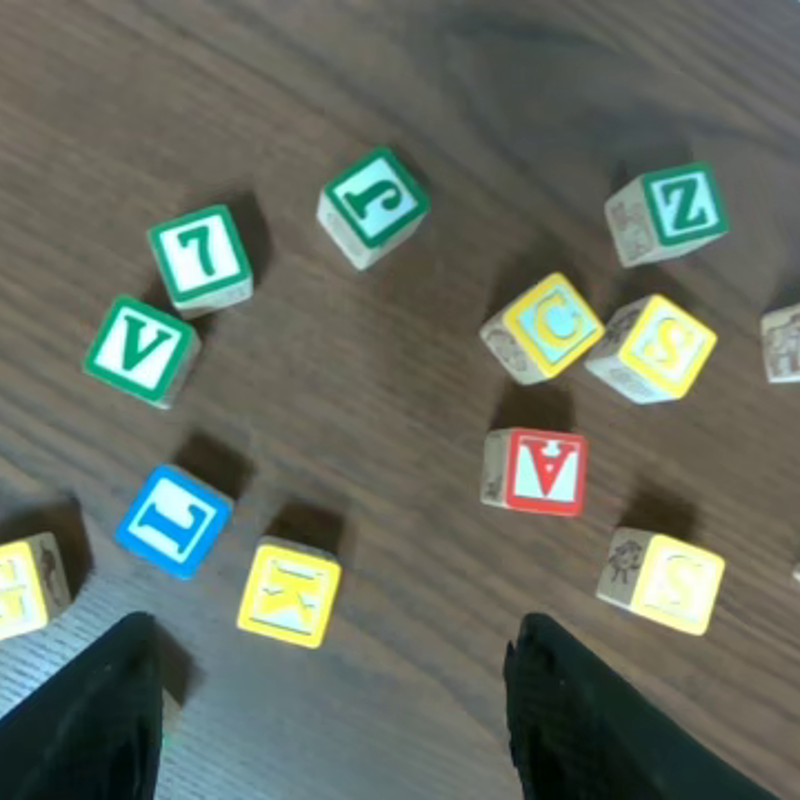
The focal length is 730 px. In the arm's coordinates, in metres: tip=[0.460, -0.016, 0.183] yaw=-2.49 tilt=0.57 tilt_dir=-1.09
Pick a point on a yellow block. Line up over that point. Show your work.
Yellow block: pixel (292, 585)
Going straight down, the gripper lands at: (275, 546)
Gap right in the image ≈ 0.006 m
Gap up in the image ≈ -0.013 m
Image right, in the arm's axes = (cos(yaw), sin(yaw)) = (cos(-2.49), sin(-2.49)) = (-0.795, -0.606)
Image up, in the arm's axes = (-sin(yaw), cos(yaw)) = (0.606, -0.795)
Move = gap right × image right + gap up × image up = 0.006 × (-0.795, -0.606) + (-0.013) × (0.606, -0.795) = (-0.013, 0.007) m
Goal = tip + move = (0.460, -0.016) + (-0.013, 0.007) = (0.447, -0.009) m
Distance to move = √((-0.013)² + 0.007²) = 0.015 m
Lined up before the move (within 0.02 m)? 0.015 < 0.02, so yes
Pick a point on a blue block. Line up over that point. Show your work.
Blue block: pixel (178, 514)
Going straight down, the gripper lands at: (275, 546)
Gap right in the image ≈ -0.034 m
Gap up in the image ≈ 0.011 m
Image right, in the arm's axes = (cos(yaw), sin(yaw)) = (cos(-2.49), sin(-2.49)) = (-0.795, -0.606)
Image up, in the arm's axes = (-sin(yaw), cos(yaw)) = (0.606, -0.795)
Move = gap right × image right + gap up × image up = -0.034 × (-0.795, -0.606) + 0.011 × (0.606, -0.795) = (0.034, 0.012) m
Goal = tip + move = (0.460, -0.016) + (0.034, 0.012) = (0.494, -0.004) m
Distance to move = √(0.034² + 0.012²) = 0.036 m
Lined up before the move (within 0.02 m)? 0.036 ≥ 0.02, so no
